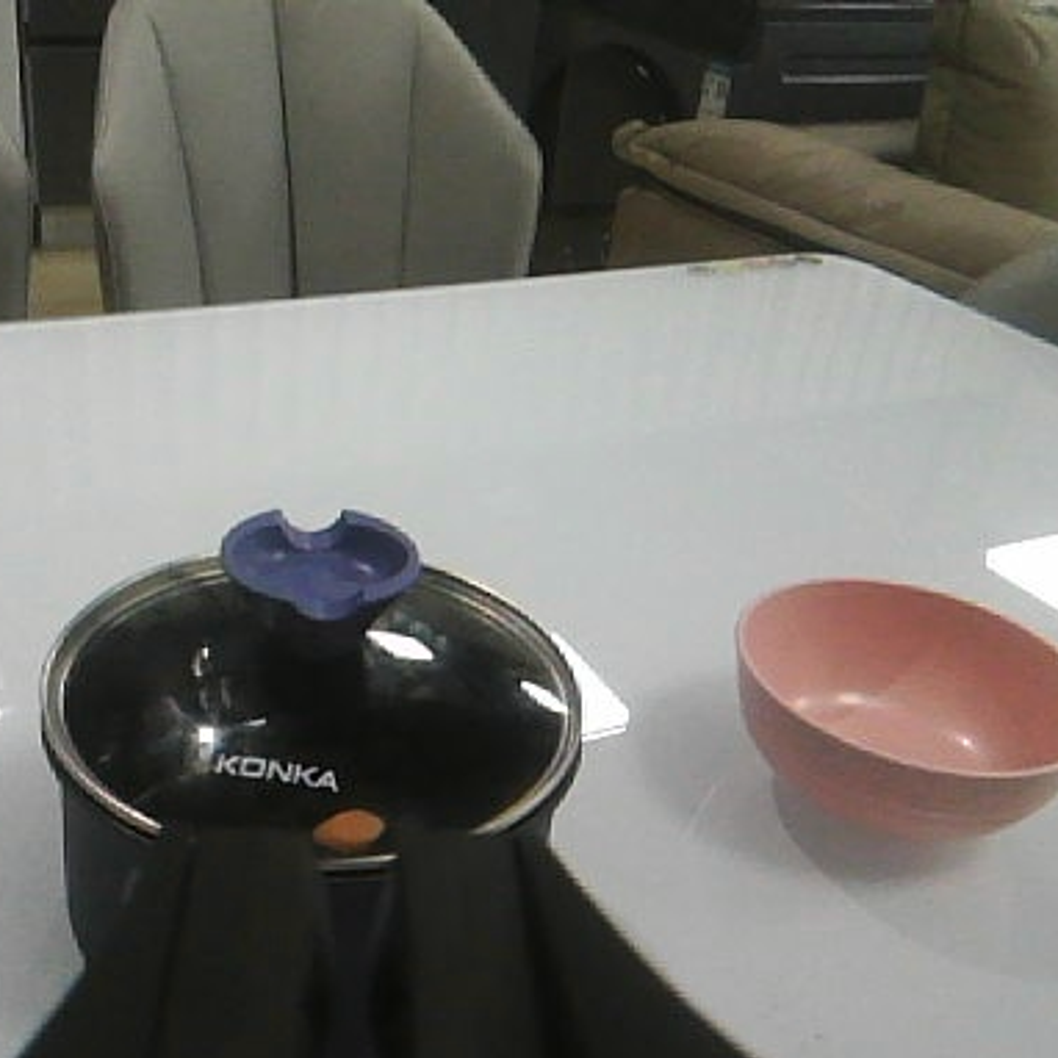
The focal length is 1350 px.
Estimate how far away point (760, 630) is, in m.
0.560
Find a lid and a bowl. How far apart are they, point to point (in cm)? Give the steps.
Lid: pixel (211, 693), depth ≈ 43.5 cm
Bowl: pixel (901, 704), depth ≈ 57.4 cm
Difference in the image plane ≈ 27.6 cm
Depth difference = 57.4 - 43.5 = 13.9 cm
Total distance = sqrt(difference in the image plane^2 + depth difference^2) = sqrt(27.6^2 + 13.9^2) = 30.9 cm
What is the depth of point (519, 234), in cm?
145.7
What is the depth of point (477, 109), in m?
1.433
